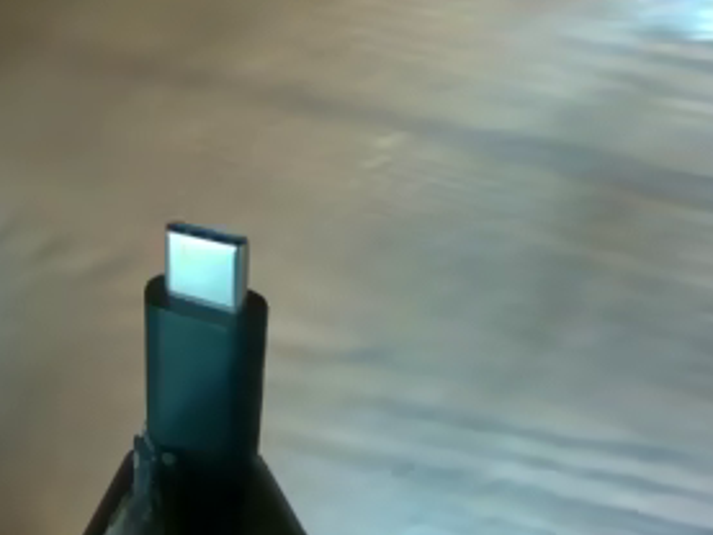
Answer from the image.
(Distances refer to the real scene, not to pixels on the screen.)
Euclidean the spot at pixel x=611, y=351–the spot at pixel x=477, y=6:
12.7 cm
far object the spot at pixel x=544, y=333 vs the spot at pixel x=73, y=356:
the spot at pixel x=73, y=356
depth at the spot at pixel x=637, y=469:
31.0 cm
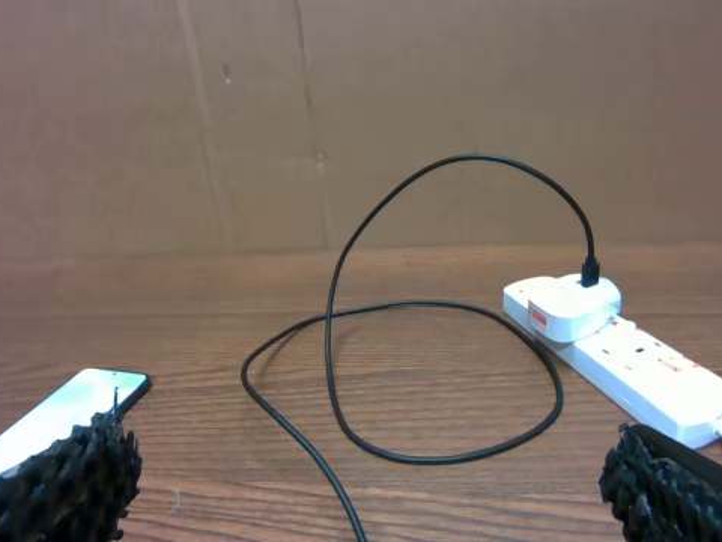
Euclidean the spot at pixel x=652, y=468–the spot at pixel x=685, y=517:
0.9 cm
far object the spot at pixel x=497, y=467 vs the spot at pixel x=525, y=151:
the spot at pixel x=525, y=151
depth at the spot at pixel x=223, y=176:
64.7 cm
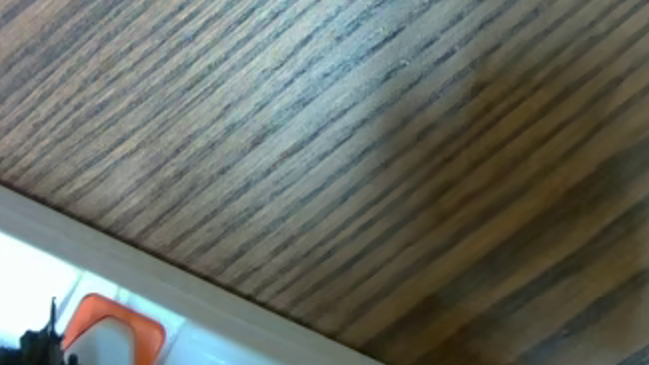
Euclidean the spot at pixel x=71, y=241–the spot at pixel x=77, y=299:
1.4 cm
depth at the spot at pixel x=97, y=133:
13.1 cm
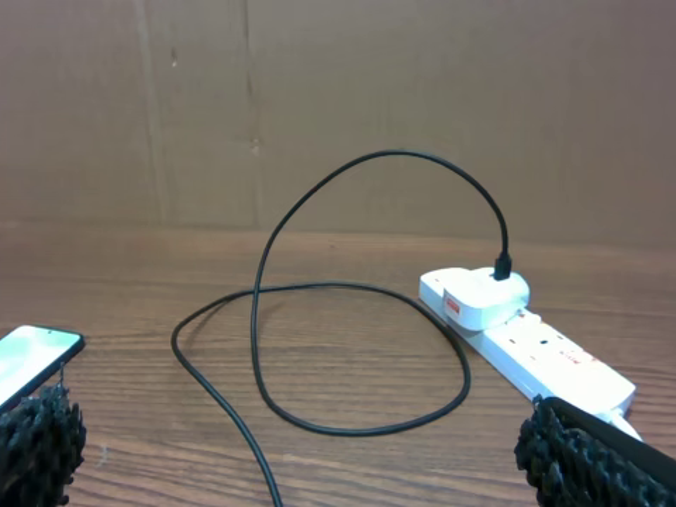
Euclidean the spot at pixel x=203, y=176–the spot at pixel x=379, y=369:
38.9 cm
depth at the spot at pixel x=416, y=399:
35.4 cm
